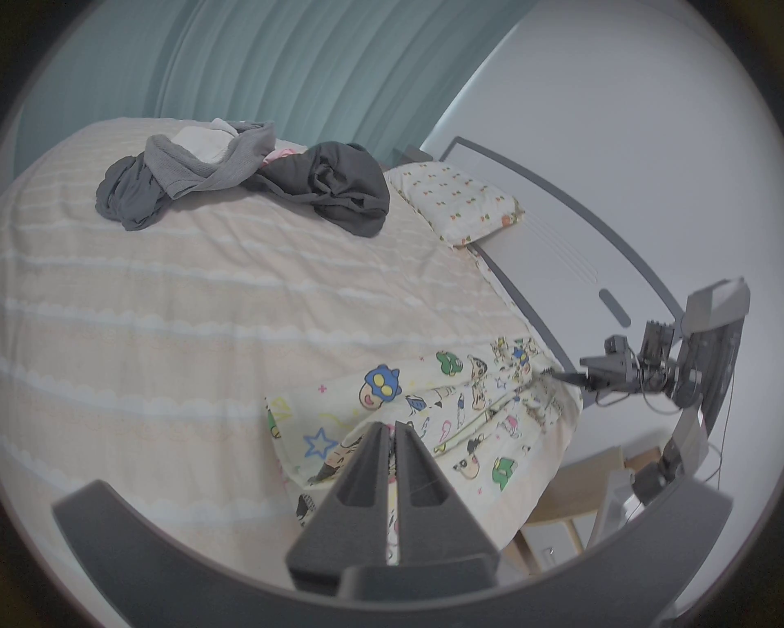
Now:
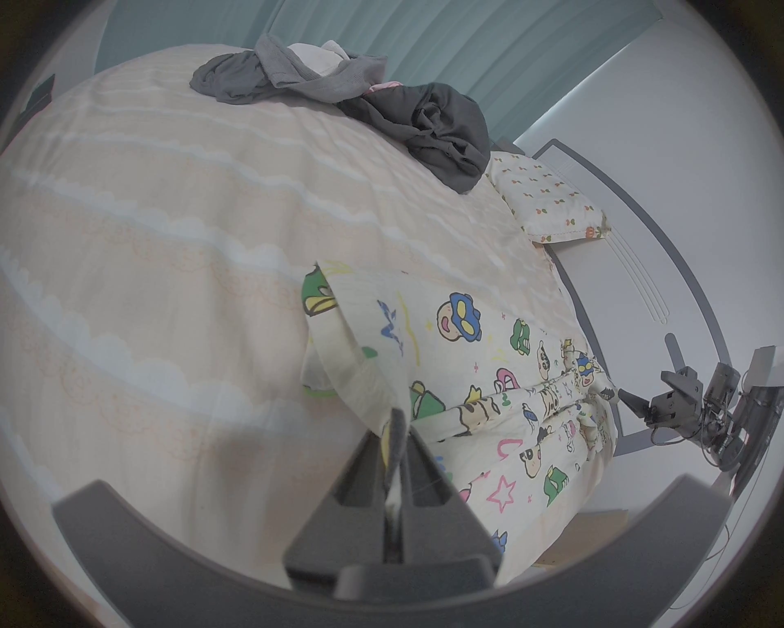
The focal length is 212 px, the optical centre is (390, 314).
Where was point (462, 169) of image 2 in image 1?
[367, 215]
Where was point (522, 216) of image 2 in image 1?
[439, 226]
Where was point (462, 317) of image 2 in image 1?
[381, 385]
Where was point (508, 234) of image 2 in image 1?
[425, 258]
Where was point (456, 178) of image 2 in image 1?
[364, 225]
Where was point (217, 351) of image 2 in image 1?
[231, 481]
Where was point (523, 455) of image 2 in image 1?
[457, 466]
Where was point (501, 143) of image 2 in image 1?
[409, 152]
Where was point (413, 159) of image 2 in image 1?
[319, 219]
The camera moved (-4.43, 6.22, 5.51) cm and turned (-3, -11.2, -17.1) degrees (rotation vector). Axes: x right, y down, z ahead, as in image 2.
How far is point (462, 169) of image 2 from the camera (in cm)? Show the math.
Same point in image 1: (367, 215)
Lens distortion: too large to triangulate
Depth by eye ~ 36.2 cm
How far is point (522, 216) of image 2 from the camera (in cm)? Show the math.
Same point in image 1: (439, 226)
Lens distortion: too large to triangulate
Depth by eye ~ 63.3 cm
